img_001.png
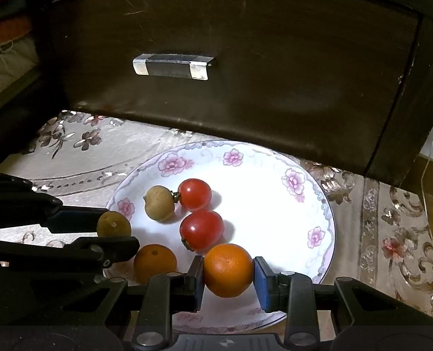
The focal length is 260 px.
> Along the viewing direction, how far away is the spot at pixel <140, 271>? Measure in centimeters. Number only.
16.4
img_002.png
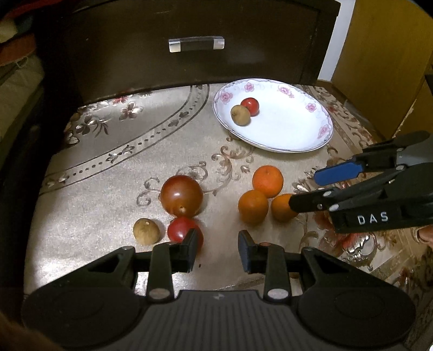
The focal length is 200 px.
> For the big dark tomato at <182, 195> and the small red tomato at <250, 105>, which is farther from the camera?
small red tomato
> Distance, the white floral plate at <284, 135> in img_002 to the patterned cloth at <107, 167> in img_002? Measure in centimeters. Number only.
24.9
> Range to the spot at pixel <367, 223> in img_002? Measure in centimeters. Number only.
9.3
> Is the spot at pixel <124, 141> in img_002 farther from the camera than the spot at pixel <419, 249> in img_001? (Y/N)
Y
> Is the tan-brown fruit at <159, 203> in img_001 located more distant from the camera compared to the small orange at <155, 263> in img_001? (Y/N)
Y
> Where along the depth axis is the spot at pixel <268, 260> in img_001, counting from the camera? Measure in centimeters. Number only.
18.9
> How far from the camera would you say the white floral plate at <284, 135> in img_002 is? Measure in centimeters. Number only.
27.5
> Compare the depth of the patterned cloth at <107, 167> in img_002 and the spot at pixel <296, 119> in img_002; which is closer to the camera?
patterned cloth at <107, 167> in img_002
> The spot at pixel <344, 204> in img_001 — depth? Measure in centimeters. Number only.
23.3
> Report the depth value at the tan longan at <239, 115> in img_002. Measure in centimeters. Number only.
26.2
